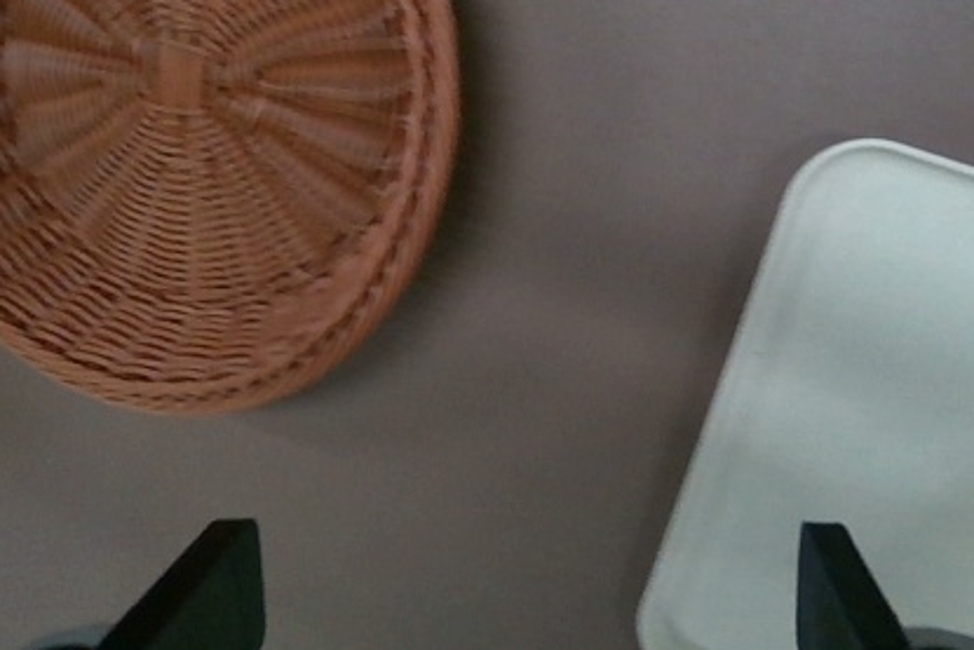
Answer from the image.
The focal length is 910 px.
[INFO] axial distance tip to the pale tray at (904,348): 0.21 metres
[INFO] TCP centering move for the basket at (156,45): left: 0.19 metres and up: 0.10 metres
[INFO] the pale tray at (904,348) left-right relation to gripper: right
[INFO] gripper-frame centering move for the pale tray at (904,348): right: 0.14 metres and down: 0.03 metres
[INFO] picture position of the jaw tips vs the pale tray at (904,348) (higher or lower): lower
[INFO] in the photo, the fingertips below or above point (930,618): above
